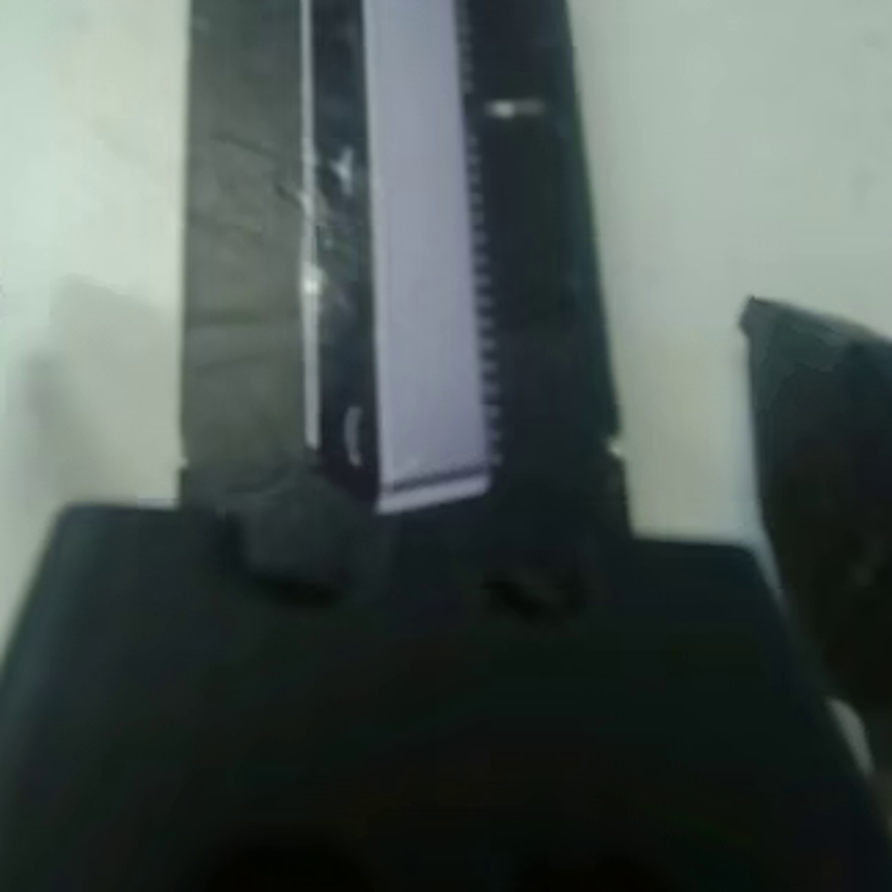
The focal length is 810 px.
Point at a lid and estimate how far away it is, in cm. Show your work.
Position in the image: (381, 273)
Edge pixels: (187, 217), (586, 205)
Apparent size = sqrt((586 - 187)^2 + (217 - 205)^2) = 399 px
Actual size ≈ 5.3 cm
Distance from the camera = focal length * actual size / apparent size = 810 * 5.3 / 399 = 10.8 cm
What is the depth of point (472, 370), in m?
0.10
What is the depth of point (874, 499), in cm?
7.9
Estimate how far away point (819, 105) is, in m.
0.14
